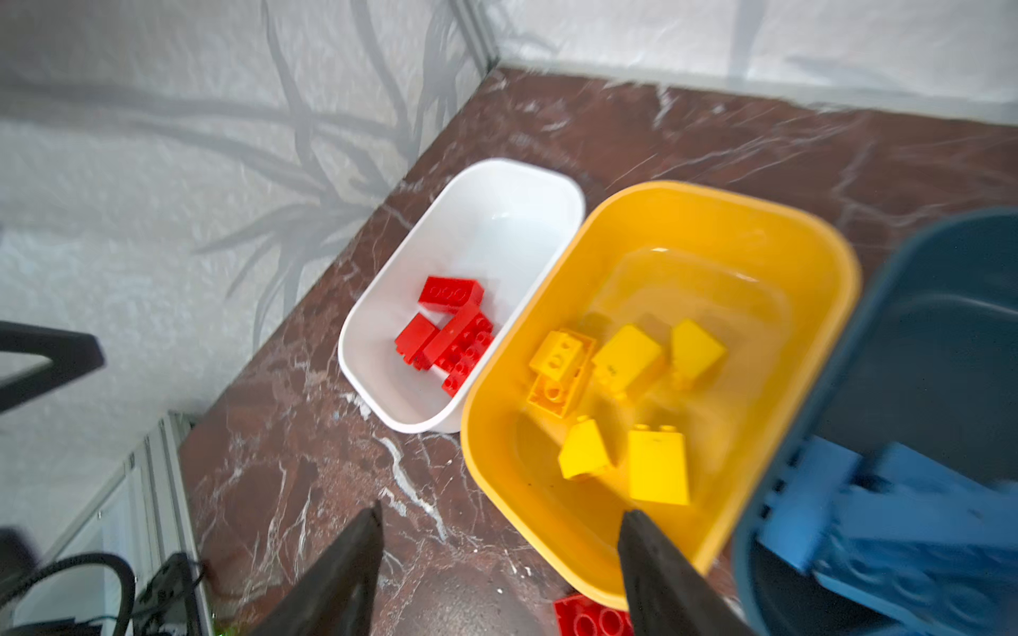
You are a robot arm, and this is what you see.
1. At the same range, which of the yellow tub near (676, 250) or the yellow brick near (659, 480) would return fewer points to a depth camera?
the yellow brick
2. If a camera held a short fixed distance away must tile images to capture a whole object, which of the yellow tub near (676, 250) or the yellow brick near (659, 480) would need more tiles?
the yellow tub
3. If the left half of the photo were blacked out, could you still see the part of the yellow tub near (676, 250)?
yes
